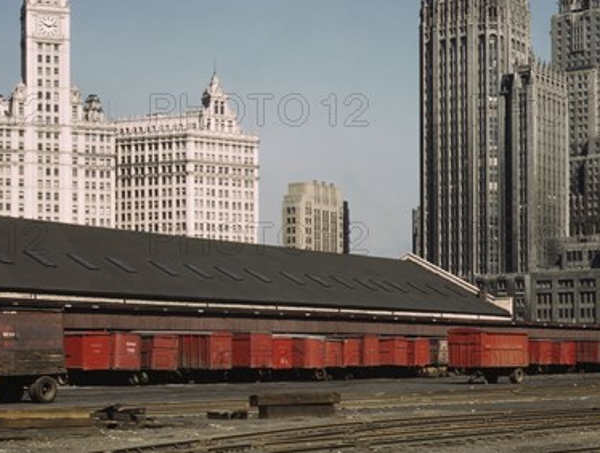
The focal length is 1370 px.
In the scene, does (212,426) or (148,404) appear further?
(148,404)

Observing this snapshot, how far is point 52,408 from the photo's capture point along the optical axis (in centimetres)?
3417

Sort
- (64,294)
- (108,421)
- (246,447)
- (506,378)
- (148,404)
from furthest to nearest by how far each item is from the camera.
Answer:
(506,378), (64,294), (148,404), (108,421), (246,447)

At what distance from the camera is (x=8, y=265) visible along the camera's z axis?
67.9 meters

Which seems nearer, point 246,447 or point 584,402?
point 246,447

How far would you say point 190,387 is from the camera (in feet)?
201

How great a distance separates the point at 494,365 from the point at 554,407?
2577 cm

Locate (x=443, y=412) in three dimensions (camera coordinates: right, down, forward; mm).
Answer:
(4377, 5647, 41897)

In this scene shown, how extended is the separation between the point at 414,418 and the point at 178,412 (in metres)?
7.04

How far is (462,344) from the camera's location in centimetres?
7030

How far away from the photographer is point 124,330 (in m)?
66.4

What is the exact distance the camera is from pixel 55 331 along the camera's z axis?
1809 inches

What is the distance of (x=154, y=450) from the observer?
27730 mm

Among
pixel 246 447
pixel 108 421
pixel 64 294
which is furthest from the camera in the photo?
pixel 64 294

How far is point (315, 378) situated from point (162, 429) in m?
41.2

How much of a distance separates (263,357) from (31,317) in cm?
2585

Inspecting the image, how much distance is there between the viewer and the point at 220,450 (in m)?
27.7

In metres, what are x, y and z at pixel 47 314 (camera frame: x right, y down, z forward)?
(-8.44, 2.92, 45.90)

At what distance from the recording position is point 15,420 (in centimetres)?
3161

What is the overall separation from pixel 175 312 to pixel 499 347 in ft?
55.2

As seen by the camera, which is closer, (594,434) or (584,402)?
(594,434)

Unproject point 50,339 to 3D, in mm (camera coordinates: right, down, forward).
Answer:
(-8287, 3755, 45665)

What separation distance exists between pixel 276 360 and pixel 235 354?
291cm
